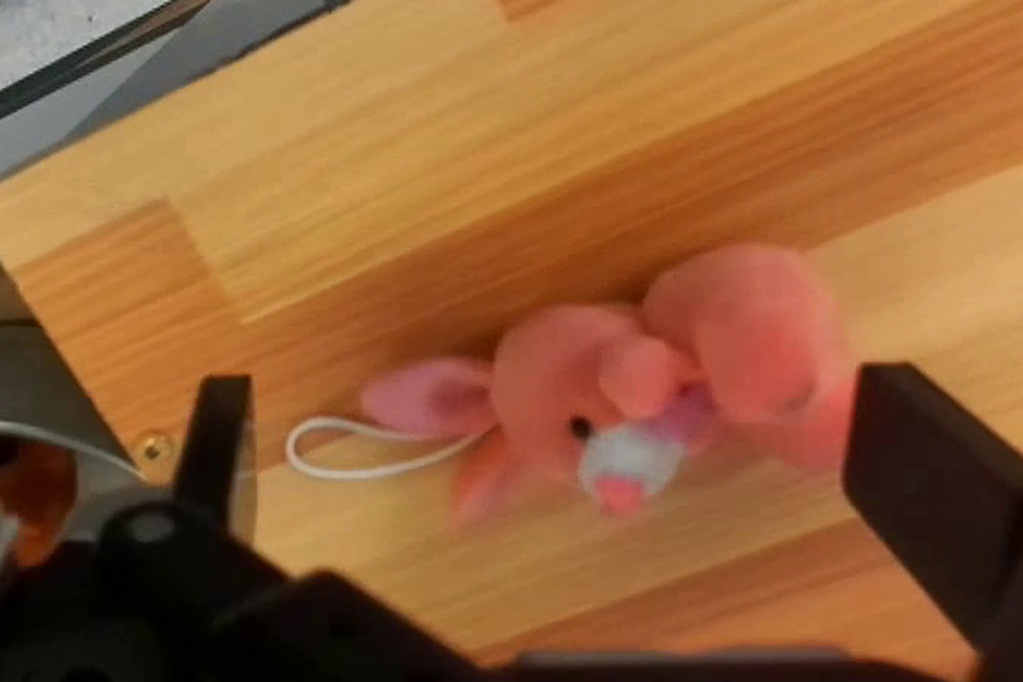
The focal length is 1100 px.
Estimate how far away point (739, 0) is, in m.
0.188
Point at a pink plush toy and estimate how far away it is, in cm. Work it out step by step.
Position in the image: (612, 389)
Edge pixels: (407, 433), (845, 344)
Span in pixels = sqrt((845 - 407)**2 + (433 - 344)**2) = 447 px
True span ~ 8.0 cm
Depth = focal length * true span / span in pixels = 1100 * 8.0 / 447 = 19.7 cm
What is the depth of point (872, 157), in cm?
19.7
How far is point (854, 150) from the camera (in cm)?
19.7
